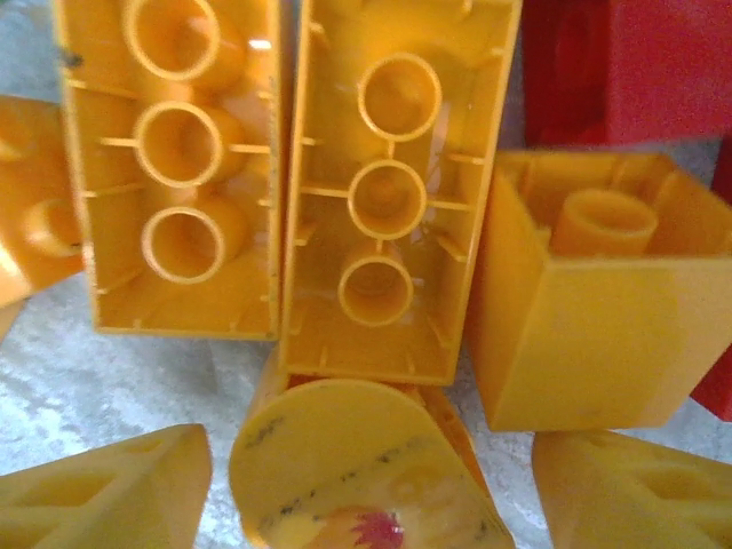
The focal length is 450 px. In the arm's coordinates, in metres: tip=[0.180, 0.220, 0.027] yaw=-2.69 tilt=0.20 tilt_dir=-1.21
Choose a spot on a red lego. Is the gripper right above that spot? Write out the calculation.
Red lego: at (621, 71)
Going straight down, the gripper lands at: (372, 444)
Gap right in the picture ~ 0.034 m
Gap up in the picture ~ 0.068 m
Picture right, in the arm's axes = (cos(yaw), sin(yaw)) = (cos(-2.69), sin(-2.69)) = (-0.900, -0.436)
Picture up, in the arm's axes = (-sin(yaw), cos(yaw)) = (0.436, -0.900)
Move = gap right * picture right + gap up * picture up = 0.034 * (-0.900, -0.436) + 0.068 * (0.436, -0.900) = (-0.001, -0.076) m
New position = tip + move = (0.180, 0.220) + (-0.001, -0.076) = (0.179, 0.144) m
Distance to move = sqrt((-0.001)**2 + (-0.076)**2) = 0.076 m
Lined up (within 0.02 m)? 0.076 >= 0.02, so no
